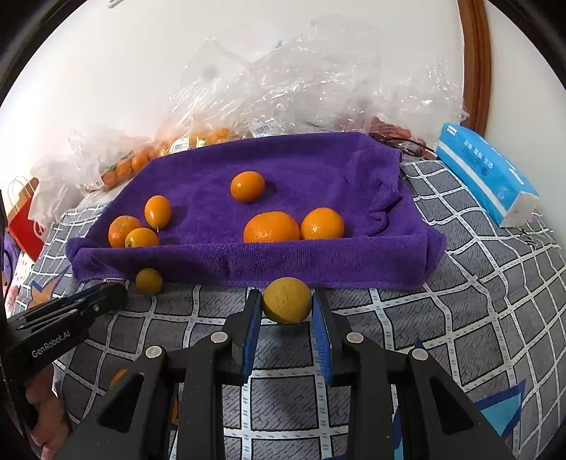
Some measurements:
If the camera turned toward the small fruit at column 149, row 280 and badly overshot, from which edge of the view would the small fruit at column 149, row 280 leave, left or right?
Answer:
right
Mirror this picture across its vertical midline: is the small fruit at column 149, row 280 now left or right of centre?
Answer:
right
